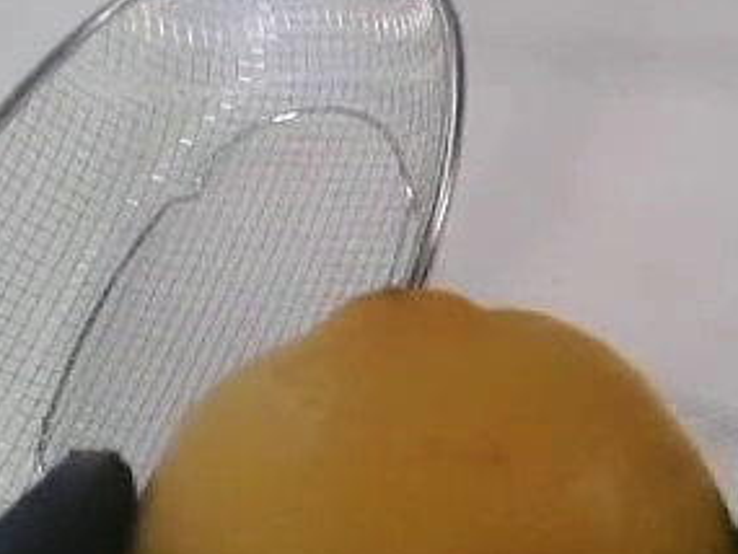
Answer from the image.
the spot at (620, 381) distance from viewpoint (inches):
4.4
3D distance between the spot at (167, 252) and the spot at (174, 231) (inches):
0.4
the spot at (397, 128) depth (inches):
18.9
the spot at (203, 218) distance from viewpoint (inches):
19.6
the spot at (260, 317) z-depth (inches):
18.1
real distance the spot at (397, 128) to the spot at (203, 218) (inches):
3.3
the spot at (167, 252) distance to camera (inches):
19.5
